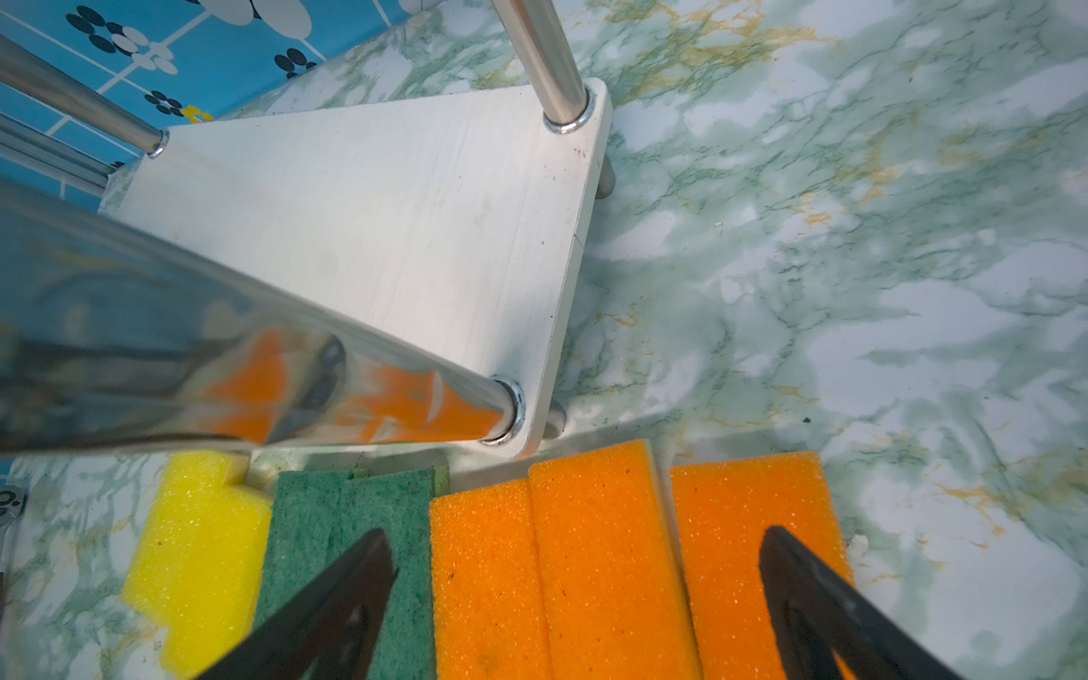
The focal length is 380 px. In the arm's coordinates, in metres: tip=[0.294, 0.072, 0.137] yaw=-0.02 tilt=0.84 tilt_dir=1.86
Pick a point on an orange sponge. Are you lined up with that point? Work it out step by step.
Orange sponge: pixel (613, 589)
Where the gripper would land, going straight down: (638, 505)
Offset right in the image ≈ -0.014 m
Offset up in the image ≈ -0.035 m
Image right, in the arm's axes = (cos(yaw), sin(yaw)) = (cos(-0.02), sin(-0.02)) = (1.000, -0.020)
Image up, in the arm's axes = (-sin(yaw), cos(yaw)) = (0.020, 1.000)
Move = offset right · image right + offset up · image up = -0.014 · (1.000, -0.020) + (-0.035) · (0.020, 1.000) = (-0.015, -0.035) m
Target = tip + move = (0.294, 0.072) + (-0.015, -0.035) = (0.279, 0.037) m
Distance to move = √((-0.015)² + (-0.035)²) = 0.038 m
Lined up (within 0.02 m)? 0.038 ≥ 0.02, so no
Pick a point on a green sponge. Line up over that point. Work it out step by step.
Green sponge: pixel (330, 506)
Where the gripper would land, going straight down: (638, 505)
Offset right in the image ≈ -0.212 m
Offset up in the image ≈ -0.005 m
Image right, in the arm's axes = (cos(yaw), sin(yaw)) = (cos(-0.02), sin(-0.02)) = (1.000, -0.020)
Image up, in the arm's axes = (-sin(yaw), cos(yaw)) = (0.020, 1.000)
Move = offset right · image right + offset up · image up = -0.212 · (1.000, -0.020) + (-0.005) · (0.020, 1.000) = (-0.212, -0.001) m
Target = tip + move = (0.294, 0.072) + (-0.212, -0.001) = (0.082, 0.071) m
Distance to move = √((-0.212)² + (-0.001)²) = 0.212 m
Lined up before the move (within 0.02 m)? 0.212 ≥ 0.02, so no
